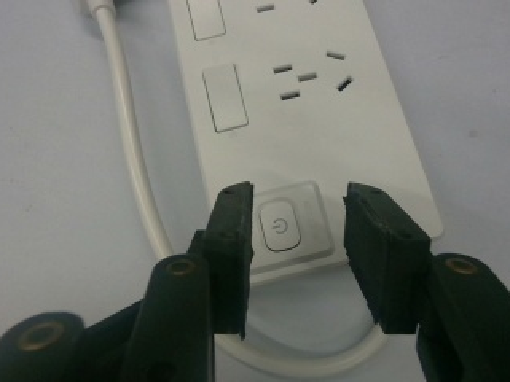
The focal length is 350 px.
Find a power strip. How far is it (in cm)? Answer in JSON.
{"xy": [300, 126], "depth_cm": 13.7}
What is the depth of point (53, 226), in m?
0.16
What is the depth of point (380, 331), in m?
0.13
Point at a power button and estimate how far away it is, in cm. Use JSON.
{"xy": [278, 212], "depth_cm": 12.9}
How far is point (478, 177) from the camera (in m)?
0.15
